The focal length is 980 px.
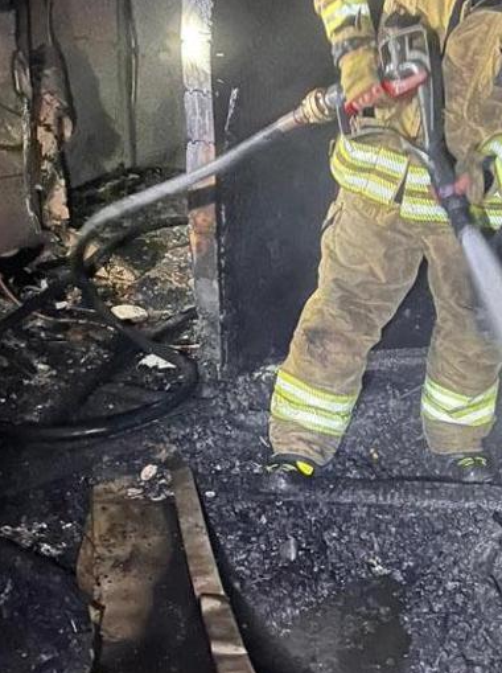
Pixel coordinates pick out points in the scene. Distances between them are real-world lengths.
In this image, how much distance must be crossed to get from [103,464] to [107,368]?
2.65ft

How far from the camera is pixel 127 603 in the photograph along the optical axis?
125 inches

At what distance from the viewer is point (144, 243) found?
20.3 ft

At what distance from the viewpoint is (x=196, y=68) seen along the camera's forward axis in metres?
3.85

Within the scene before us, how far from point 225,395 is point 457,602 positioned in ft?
4.79

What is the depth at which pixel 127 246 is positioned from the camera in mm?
6127

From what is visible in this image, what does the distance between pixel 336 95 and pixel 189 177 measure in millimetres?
797

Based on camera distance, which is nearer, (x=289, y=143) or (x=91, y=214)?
(x=289, y=143)

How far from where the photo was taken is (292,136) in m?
4.34

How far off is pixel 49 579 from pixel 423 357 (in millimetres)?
2007

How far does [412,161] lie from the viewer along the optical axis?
3.31m

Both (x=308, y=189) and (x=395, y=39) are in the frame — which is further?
(x=308, y=189)

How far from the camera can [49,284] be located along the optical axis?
18.4ft

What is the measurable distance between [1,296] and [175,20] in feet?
9.03

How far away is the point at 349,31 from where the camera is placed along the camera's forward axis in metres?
3.29

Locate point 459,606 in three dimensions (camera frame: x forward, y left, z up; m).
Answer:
(3.40, -0.70, -0.89)

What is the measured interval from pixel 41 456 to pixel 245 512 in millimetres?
935

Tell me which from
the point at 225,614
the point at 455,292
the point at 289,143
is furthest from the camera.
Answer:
the point at 289,143

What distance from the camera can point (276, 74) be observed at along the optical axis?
162 inches

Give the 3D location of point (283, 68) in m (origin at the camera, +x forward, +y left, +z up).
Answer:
(4.15, -0.14, 1.17)

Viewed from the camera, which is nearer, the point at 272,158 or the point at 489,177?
the point at 489,177

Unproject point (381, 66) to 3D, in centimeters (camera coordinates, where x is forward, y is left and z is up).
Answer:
(322, -44, 91)

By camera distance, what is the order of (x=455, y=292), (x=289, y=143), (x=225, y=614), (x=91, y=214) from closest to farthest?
(x=225, y=614) < (x=455, y=292) < (x=289, y=143) < (x=91, y=214)
